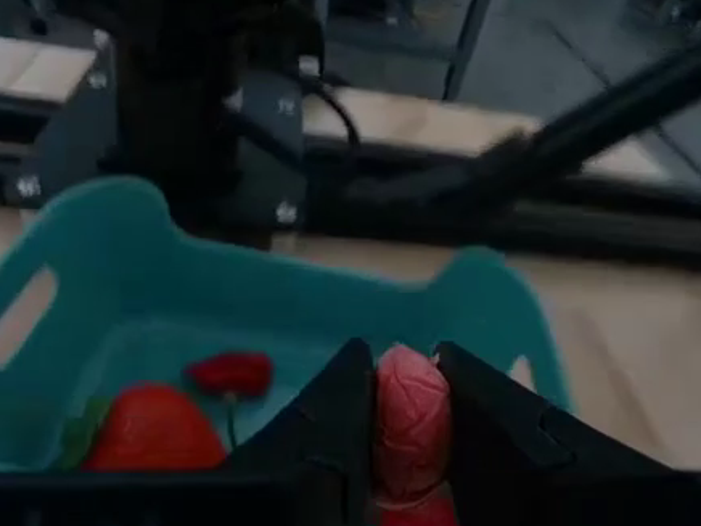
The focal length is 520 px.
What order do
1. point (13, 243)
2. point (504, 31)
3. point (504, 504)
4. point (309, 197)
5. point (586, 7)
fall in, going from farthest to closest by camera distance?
point (586, 7) → point (504, 31) → point (309, 197) → point (13, 243) → point (504, 504)

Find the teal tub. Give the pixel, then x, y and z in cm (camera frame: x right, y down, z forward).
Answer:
(77, 306), at (-9.1, 1.5, 17.3)

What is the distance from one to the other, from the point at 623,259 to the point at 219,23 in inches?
10.12

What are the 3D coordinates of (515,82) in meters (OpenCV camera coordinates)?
(0.943, -1.028, 2.990)

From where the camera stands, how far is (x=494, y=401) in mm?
76

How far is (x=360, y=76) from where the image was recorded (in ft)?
8.527

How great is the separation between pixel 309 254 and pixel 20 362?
13.7 centimetres

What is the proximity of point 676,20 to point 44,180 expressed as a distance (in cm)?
570.3

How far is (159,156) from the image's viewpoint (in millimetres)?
237

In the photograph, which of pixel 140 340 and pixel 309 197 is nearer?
pixel 140 340

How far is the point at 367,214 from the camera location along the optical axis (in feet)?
0.881

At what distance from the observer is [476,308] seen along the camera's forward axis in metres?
0.176

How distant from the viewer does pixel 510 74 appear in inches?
120.98

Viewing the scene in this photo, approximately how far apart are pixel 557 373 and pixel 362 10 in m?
2.416

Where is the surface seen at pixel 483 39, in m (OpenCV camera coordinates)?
(0.885, -1.488, 3.492)

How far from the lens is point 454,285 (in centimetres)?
18.1

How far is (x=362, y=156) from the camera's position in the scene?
0.308 m

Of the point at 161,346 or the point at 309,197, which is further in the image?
the point at 309,197
